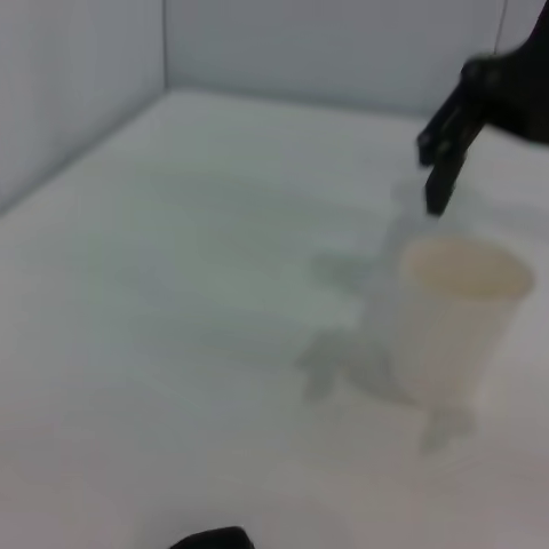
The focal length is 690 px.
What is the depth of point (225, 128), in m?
0.780
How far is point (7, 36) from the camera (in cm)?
55.9
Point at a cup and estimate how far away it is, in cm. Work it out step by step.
Pixel: (464, 286)
Edge pixels: (402, 388), (483, 241)
Size in pixels = √((483 − 402)² + (388 − 241)²) = 168 px
True size ≈ 9.6 cm
Depth = focal length × true size / size in pixels = 690 × 9.6 / 168 = 39.4 cm
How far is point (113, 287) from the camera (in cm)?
50.4
